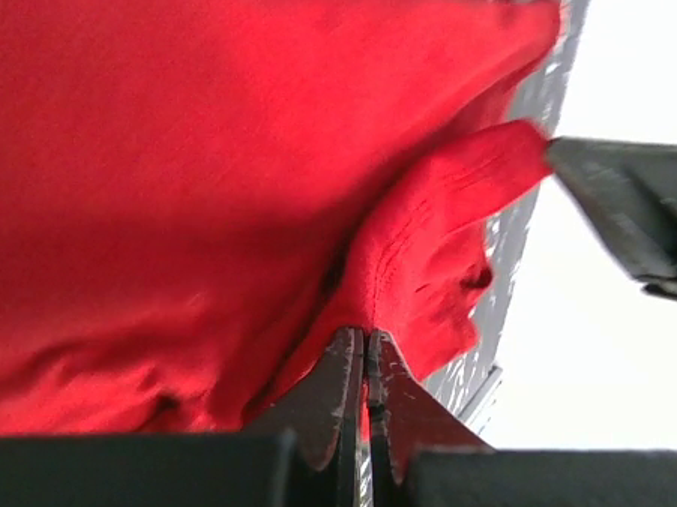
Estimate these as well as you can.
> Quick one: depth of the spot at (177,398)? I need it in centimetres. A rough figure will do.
17 centimetres
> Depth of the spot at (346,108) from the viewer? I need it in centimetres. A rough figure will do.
18 centimetres
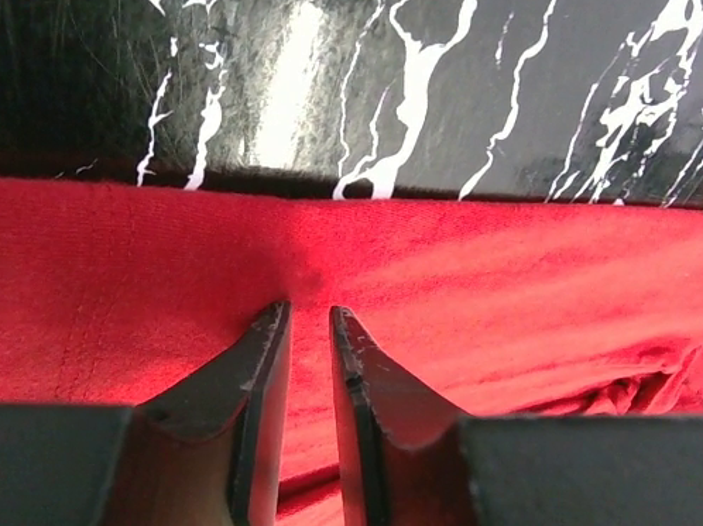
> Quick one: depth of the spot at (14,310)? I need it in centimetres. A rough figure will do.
11 centimetres
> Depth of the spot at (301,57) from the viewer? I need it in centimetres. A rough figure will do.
11 centimetres
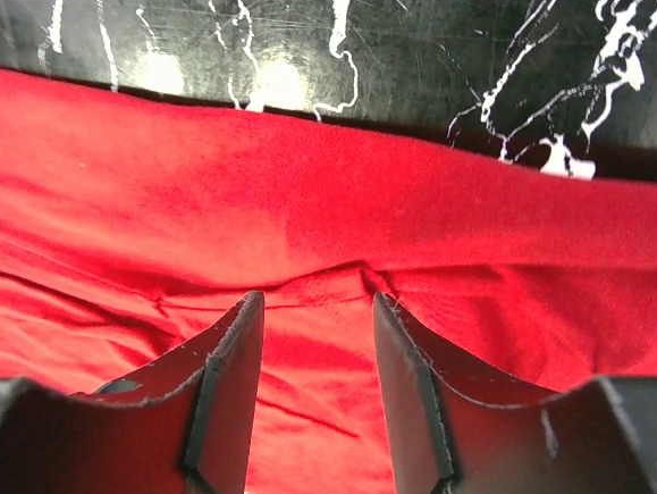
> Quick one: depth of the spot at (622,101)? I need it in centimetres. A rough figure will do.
14 centimetres
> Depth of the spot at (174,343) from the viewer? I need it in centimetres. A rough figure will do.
25 centimetres
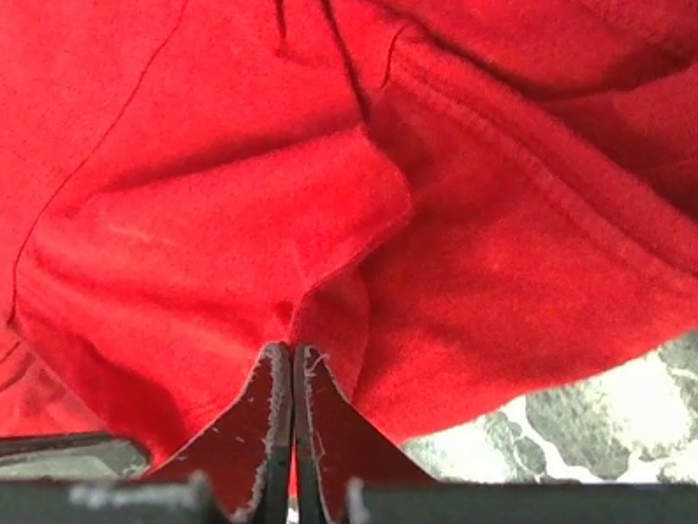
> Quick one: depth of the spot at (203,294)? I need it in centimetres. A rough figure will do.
23 centimetres
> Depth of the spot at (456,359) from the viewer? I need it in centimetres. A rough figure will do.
20 centimetres
